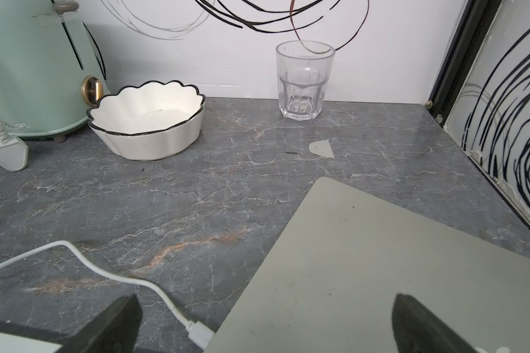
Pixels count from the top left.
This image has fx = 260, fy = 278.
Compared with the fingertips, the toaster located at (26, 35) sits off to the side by 0.26 meters left.
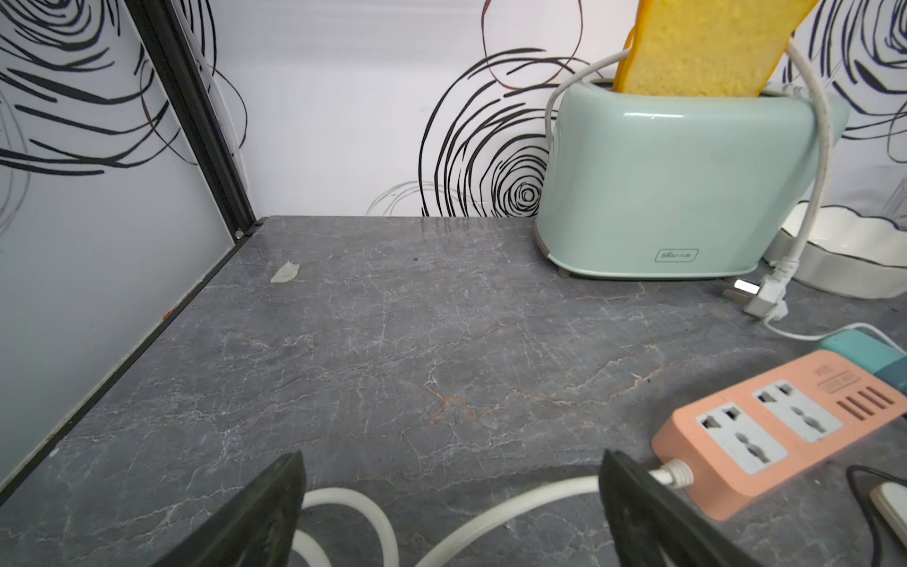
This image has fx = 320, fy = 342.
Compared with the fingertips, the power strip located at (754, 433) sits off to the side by 0.18 meters right.
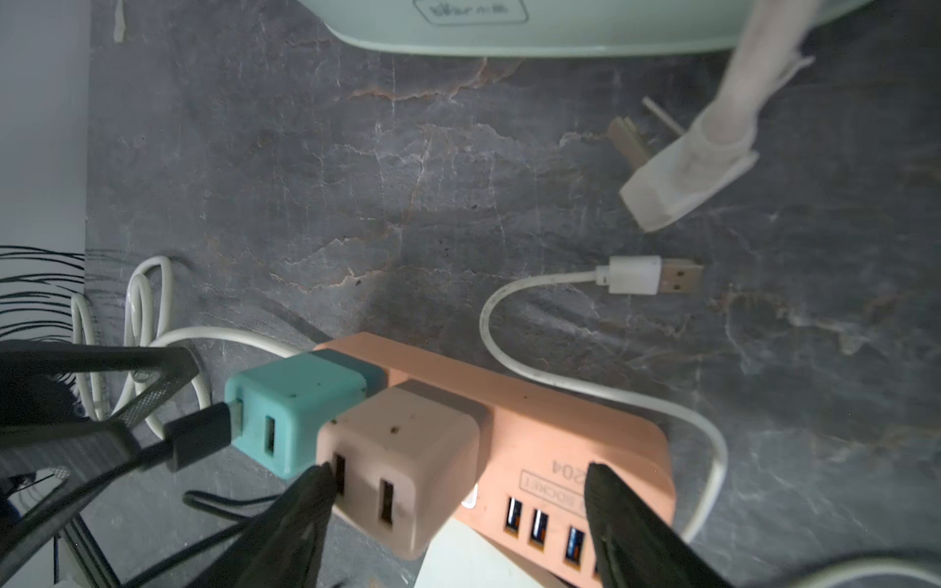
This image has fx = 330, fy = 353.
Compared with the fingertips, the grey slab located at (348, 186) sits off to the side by 0.07 meters left.
